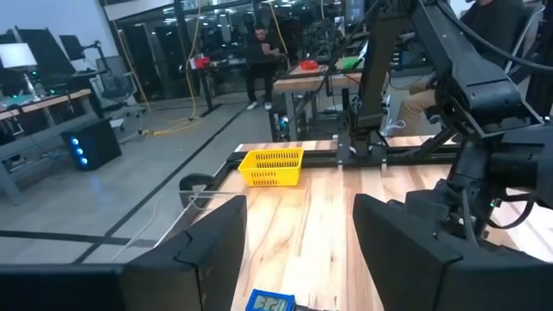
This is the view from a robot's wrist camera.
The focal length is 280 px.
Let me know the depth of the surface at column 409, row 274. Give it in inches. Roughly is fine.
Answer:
3 inches
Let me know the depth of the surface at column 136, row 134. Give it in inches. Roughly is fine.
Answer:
173 inches
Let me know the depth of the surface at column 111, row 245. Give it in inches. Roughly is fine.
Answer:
78 inches
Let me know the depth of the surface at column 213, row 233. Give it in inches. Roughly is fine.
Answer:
3 inches
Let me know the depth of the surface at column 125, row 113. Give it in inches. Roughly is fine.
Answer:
200 inches
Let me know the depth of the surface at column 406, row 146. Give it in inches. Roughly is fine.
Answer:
31 inches
